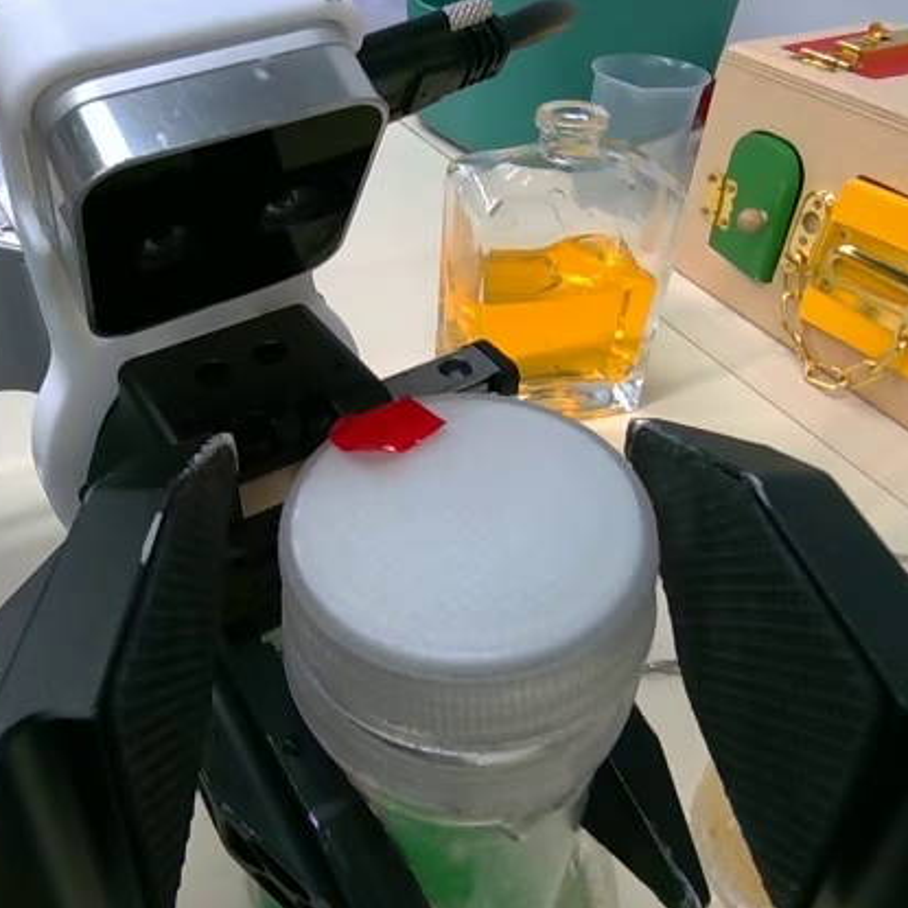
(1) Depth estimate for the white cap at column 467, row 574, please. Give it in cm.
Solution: 9
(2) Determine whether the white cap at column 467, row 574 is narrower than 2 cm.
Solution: No.
